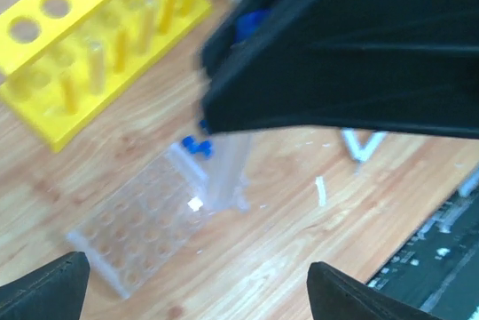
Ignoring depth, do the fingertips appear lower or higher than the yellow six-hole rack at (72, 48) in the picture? In the picture, the fingertips appear lower than the yellow six-hole rack at (72, 48).
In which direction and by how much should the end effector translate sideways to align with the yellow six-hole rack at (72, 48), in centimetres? Estimate: 12.6 centimetres left.
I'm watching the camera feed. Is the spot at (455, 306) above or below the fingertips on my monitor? The spot at (455, 306) appears below the fingertips in the camera image.
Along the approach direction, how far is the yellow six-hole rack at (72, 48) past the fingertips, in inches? Around 10.9 inches forward.
